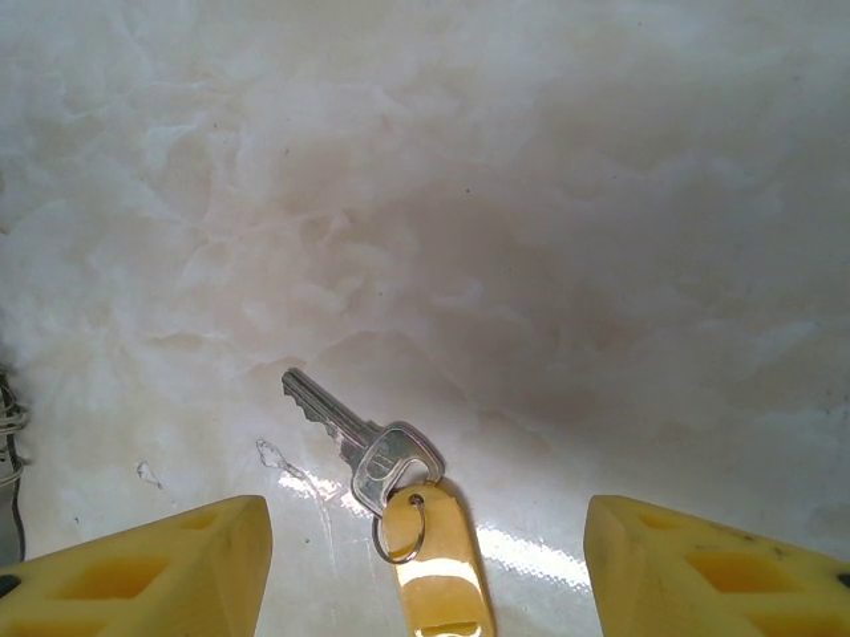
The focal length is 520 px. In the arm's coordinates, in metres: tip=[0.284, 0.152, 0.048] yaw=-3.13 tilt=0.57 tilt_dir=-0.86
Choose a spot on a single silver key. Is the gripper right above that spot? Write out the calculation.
Single silver key: at (348, 430)
Spot straight below the gripper: (487, 462)
Error right in the image ≈ -0.040 m
Error up in the image ≈ 0.005 m
Image right, in the arm's axes = (cos(yaw), sin(yaw)) = (cos(-3.13), sin(-3.13)) = (-1.000, -0.012)
Image up, in the arm's axes = (-sin(yaw), cos(yaw)) = (0.012, -1.000)
Move = error right × image right + error up × image up = -0.040 × (-1.000, -0.012) + 0.005 × (0.012, -1.000) = (0.040, -0.005) m
New position = tip + move = (0.284, 0.152) + (0.040, -0.005) = (0.324, 0.147) m
Distance to move = √(0.040² + (-0.005)²) = 0.040 m
Lined up (within 0.02 m)? 0.040 ≥ 0.02, so no
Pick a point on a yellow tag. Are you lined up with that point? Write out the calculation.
Yellow tag: at (445, 577)
Spot straight below the gripper: (487, 462)
Error right in the image ≈ -0.010 m
Error up in the image ≈ -0.030 m
Image right, in the arm's axes = (cos(yaw), sin(yaw)) = (cos(-3.13), sin(-3.13)) = (-1.000, -0.012)
Image up, in the arm's axes = (-sin(yaw), cos(yaw)) = (0.012, -1.000)
Move = error right × image right + error up × image up = -0.010 × (-1.000, -0.012) + (-0.030) × (0.012, -1.000) = (0.010, 0.030) m
New position = tip + move = (0.284, 0.152) + (0.010, 0.030) = (0.294, 0.182) m
Distance to move = √(0.010² + 0.030²) = 0.032 m
Lined up (within 0.02 m)? 0.032 ≥ 0.02, so no
